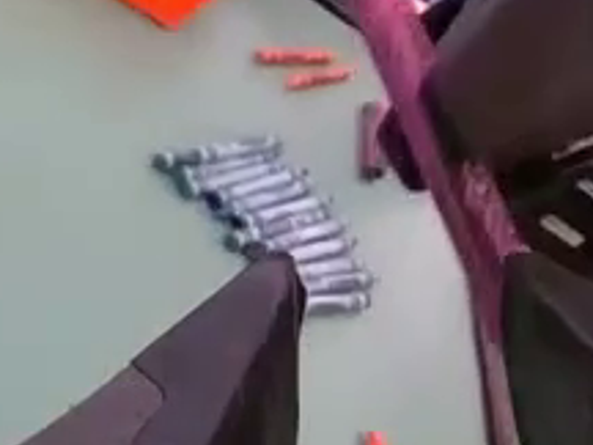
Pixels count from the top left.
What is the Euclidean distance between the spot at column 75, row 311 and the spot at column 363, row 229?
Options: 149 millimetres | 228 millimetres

228 millimetres

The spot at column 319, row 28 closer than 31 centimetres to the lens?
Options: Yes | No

No

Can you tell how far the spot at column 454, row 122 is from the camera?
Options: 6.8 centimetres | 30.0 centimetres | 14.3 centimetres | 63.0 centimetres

14.3 centimetres

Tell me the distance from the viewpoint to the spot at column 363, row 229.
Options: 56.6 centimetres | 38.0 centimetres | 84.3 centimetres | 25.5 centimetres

56.6 centimetres

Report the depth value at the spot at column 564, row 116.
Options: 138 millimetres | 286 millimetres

138 millimetres

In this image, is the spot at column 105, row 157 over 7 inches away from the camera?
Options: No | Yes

Yes

